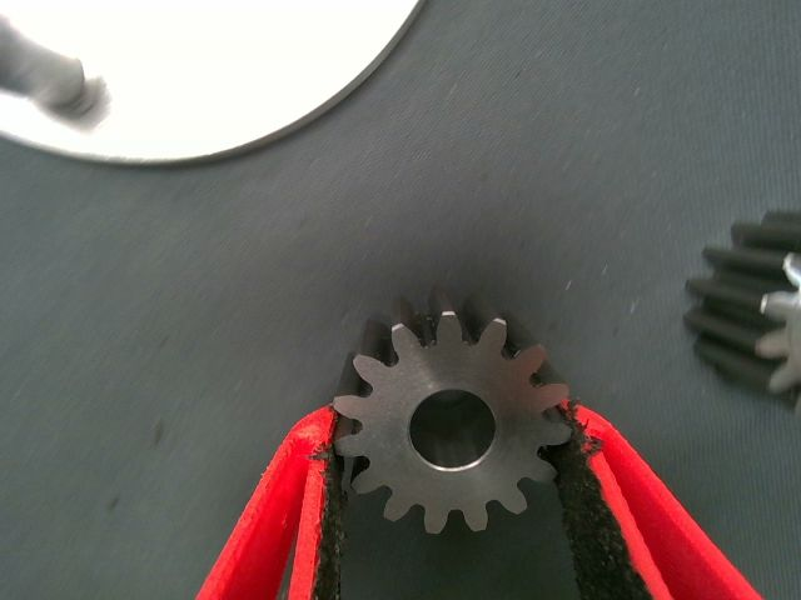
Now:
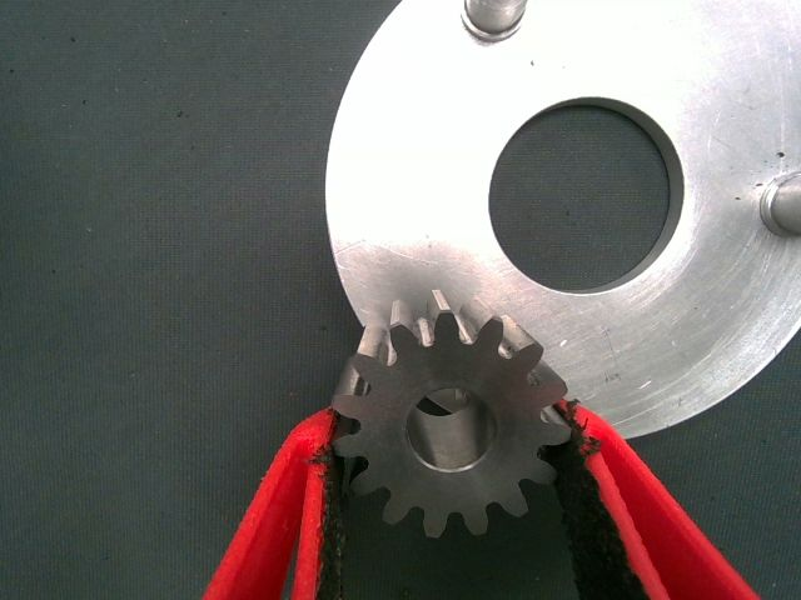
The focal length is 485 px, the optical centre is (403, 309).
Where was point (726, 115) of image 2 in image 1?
out of view
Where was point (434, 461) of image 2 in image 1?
moved
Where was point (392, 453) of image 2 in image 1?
moved
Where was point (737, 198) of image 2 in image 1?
out of view
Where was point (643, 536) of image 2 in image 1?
on the gripper
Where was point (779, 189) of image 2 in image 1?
out of view
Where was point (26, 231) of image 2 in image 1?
out of view
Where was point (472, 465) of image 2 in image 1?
moved
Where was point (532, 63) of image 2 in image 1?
out of view
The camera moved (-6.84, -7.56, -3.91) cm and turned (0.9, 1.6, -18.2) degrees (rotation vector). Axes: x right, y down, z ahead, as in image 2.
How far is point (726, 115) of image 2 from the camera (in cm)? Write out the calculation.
In image 1: out of view, so can't triangulate
Depth by eye ~ 12.1 cm
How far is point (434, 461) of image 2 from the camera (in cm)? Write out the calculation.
In image 1: it moved, so can't triangulate
Depth by eye ~ 8.6 cm
